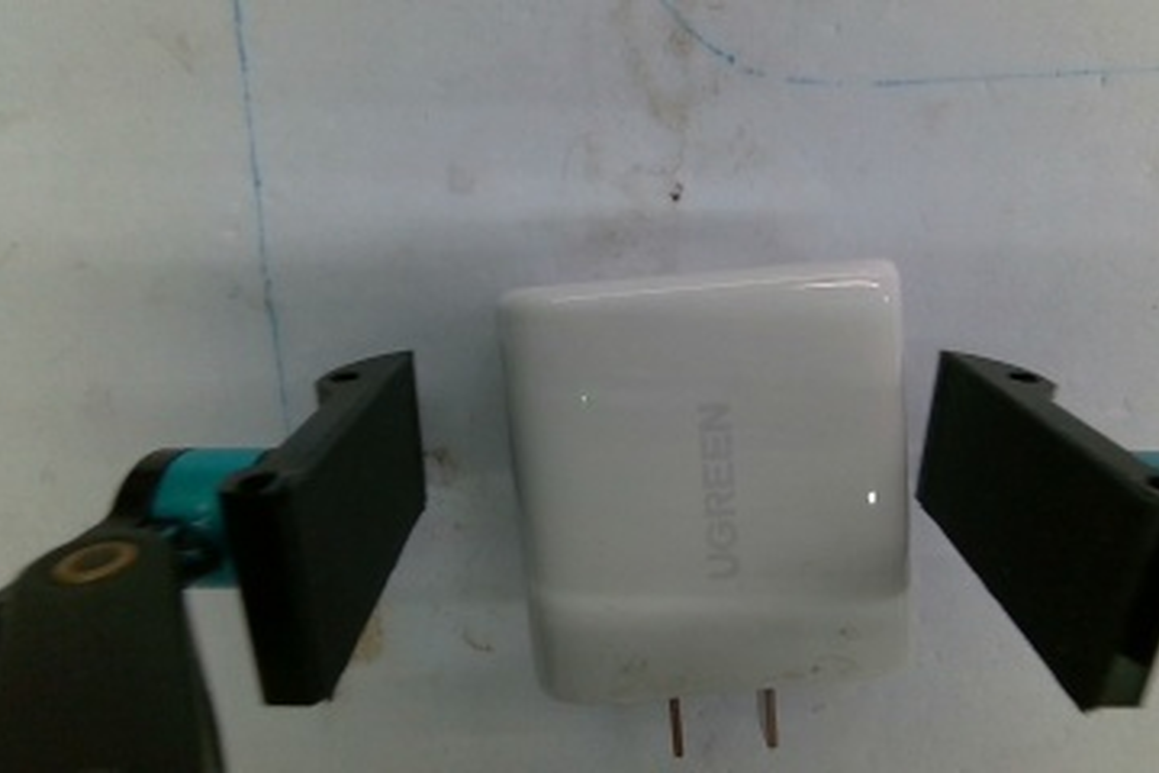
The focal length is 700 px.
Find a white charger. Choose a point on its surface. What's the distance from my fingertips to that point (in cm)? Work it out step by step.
Where the fingertips would meet: pixel (671, 433), depth ≈ 11.4 cm
White charger: pixel (709, 484), depth ≈ 7.8 cm
Ahead = object depth - fingertip depth = 7.8 - 11.4 = -3.6 cm
Right of the fingertips ≈ 0.1 cm
Down from the fingertips ≈ 0.3 cm
Distance = sqrt(ahead^2 + right^2 + down^2) = sqrt((-3.6)^2 + 0.1^2 + 0.3^2) = 3.6 cm
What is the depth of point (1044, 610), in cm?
7.1
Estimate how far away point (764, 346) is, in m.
0.08
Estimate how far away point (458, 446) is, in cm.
10.6
